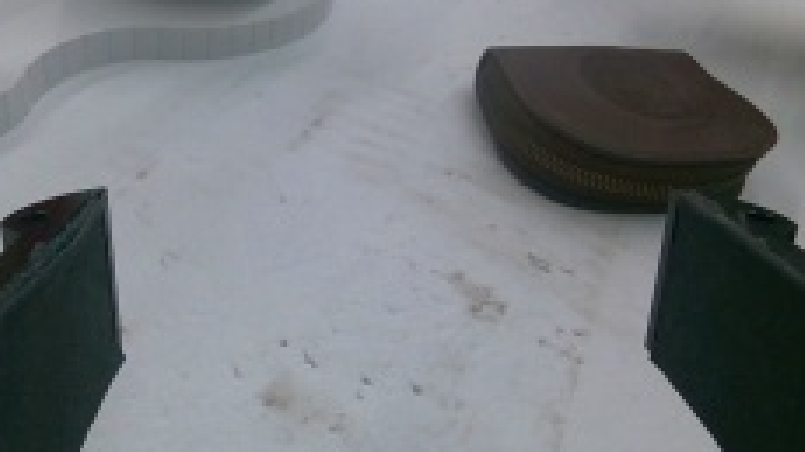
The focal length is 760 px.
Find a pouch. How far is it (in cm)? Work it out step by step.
Pixel: (621, 127)
Edges: (488, 127), (775, 127)
Size in pixels = 775 - 488 = 287 px
Actual size ≈ 11.1 cm
Distance = focal length × actual size / size in pixels = 760 × 11.1 / 287 = 29.4 cm
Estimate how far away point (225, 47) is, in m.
0.323
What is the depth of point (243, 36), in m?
0.325
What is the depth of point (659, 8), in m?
0.455
